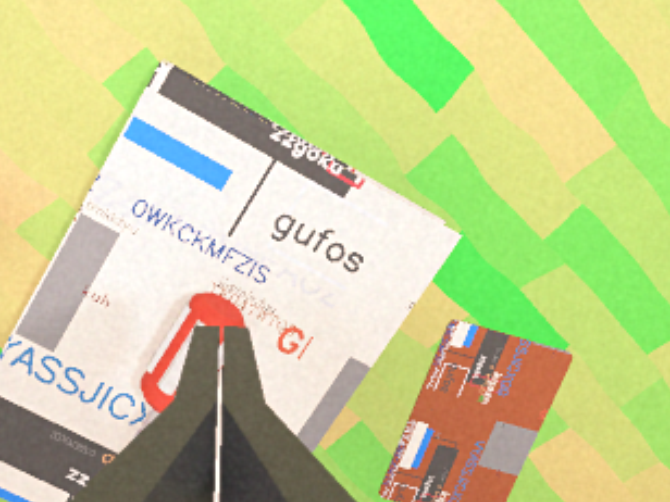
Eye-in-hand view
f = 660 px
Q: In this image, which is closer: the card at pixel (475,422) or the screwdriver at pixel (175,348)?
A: the screwdriver
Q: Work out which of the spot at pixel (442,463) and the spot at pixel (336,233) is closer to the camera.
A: the spot at pixel (336,233)
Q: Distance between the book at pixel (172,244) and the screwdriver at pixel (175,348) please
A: 3.6cm
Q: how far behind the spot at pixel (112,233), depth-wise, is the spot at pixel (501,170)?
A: 3.6cm
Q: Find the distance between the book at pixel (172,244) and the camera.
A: 23.0cm
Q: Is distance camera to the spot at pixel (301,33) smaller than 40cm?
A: yes
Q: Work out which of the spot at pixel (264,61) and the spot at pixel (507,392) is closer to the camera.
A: the spot at pixel (264,61)
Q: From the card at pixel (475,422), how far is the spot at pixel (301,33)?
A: 17.5cm
